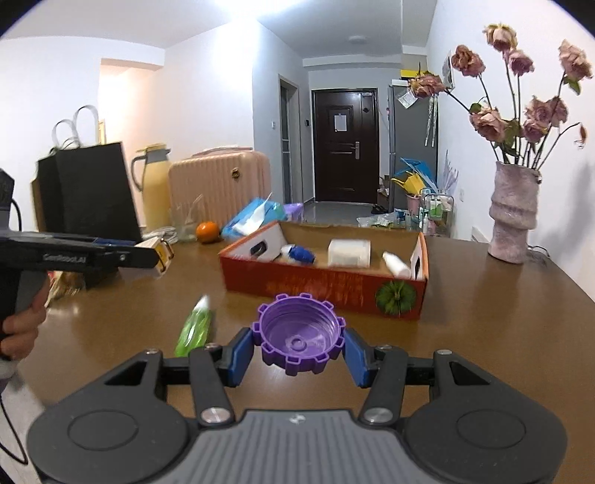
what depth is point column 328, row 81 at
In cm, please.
404.9 cm
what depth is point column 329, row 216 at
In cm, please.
412.3 cm
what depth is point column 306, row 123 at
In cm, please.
429.8 cm
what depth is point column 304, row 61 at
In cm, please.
379.9 cm
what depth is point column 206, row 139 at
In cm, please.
287.7 cm
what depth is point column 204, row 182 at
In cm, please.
73.4 cm
